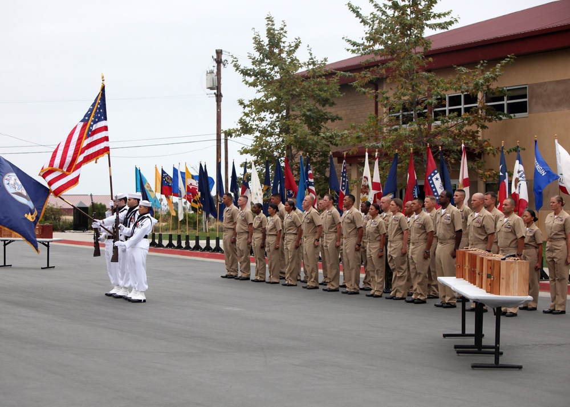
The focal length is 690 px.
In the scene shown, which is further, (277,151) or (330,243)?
(277,151)

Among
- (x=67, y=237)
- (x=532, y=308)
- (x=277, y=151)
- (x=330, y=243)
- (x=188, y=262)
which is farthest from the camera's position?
(x=67, y=237)

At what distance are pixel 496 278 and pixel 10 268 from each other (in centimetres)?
1567

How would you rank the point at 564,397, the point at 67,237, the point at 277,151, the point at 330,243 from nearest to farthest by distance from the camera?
the point at 564,397 < the point at 330,243 < the point at 277,151 < the point at 67,237

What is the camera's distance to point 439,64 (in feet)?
81.8

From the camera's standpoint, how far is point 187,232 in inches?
1103

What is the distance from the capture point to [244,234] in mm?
17359

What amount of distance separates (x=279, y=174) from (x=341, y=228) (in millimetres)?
6717

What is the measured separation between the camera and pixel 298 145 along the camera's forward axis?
86.3ft

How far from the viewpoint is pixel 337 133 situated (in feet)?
83.6

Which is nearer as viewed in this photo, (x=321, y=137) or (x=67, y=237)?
(x=321, y=137)

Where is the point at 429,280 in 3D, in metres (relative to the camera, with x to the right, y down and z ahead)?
(3.04, 1.62, 14.55)

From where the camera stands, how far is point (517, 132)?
23375 mm

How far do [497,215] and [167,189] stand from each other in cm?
2045

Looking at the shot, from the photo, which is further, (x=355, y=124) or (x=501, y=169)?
(x=355, y=124)

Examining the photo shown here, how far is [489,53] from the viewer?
77.7 ft

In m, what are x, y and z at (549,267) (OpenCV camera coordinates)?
(4.69, 1.13, 12.26)

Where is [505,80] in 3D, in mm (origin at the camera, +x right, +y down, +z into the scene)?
(7525, -4204, 23578)

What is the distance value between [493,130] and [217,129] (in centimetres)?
1801

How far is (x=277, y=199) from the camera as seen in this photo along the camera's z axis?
1716cm

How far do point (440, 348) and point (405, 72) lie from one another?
1508cm

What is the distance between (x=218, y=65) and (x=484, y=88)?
20319 millimetres

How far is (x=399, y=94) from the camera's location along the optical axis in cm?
2223
